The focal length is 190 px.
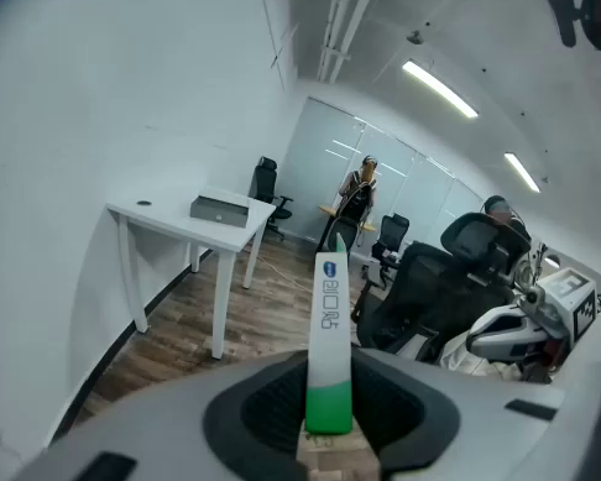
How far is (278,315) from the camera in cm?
131.9

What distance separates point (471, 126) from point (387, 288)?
11.379 ft

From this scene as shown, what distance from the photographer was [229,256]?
0.66 metres

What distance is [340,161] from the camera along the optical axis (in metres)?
2.75

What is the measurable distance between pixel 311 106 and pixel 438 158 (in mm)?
2300

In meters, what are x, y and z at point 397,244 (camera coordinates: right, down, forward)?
(1.394, 0.033, 2.465)

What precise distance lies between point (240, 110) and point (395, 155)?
7.976 feet

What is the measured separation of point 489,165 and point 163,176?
488.7 cm

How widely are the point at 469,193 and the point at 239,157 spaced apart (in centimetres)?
397.6

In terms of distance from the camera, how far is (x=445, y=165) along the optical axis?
266.4cm

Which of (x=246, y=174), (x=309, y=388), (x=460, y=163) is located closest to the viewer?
(x=309, y=388)

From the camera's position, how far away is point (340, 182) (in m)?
2.83

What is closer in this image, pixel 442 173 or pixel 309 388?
pixel 309 388

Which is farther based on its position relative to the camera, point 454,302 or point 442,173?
point 442,173

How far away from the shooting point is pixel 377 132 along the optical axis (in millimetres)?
2618

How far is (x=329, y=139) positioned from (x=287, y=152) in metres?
0.66

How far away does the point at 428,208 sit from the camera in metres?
2.88

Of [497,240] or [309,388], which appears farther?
[497,240]

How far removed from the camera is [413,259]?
0.56 metres

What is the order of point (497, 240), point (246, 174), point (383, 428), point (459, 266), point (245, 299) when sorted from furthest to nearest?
point (246, 174), point (245, 299), point (459, 266), point (497, 240), point (383, 428)

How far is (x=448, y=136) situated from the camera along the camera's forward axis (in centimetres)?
251.0

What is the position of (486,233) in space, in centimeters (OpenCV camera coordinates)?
(55.9, -3.9, 40.6)

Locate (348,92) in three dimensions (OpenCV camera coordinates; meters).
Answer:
(0.657, -2.314, 2.454)
